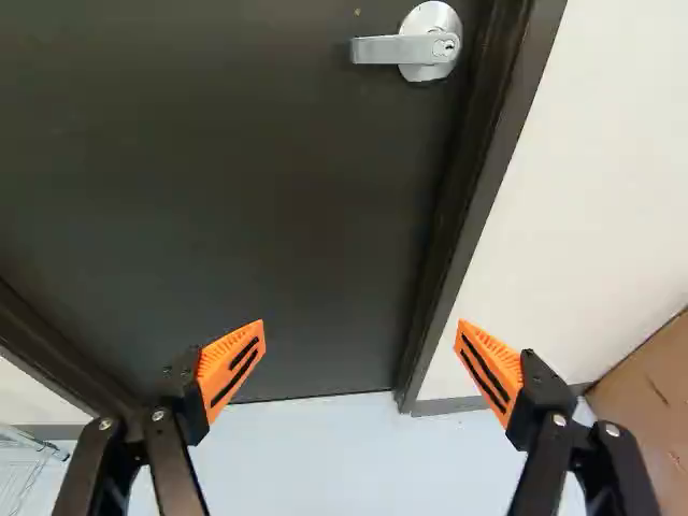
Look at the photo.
Q1. How far away does the point at (284,14) sit from the point where this was shot?
A1. approx. 12.0 inches

Q2. which is deeper the point at (393,249) or the point at (593,38)
A2. the point at (393,249)

Q3. For the log: distance between the point at (393,249) and the point at (554,438)?
A3. approx. 18.6 inches

Q4. Camera distance of the point at (554,438)?
A4. approx. 3.7 inches

Q5. Estimate how far from the lens the point at (434,144) is.
A5. approx. 16.6 inches

Q6. Which is at a greater distance from the camera, the point at (357,333) or the point at (493,251)?
A6. the point at (357,333)

Q7. Calculate the distance from the point at (493,251) to the point at (593,38).
A7. approx. 12.7 inches

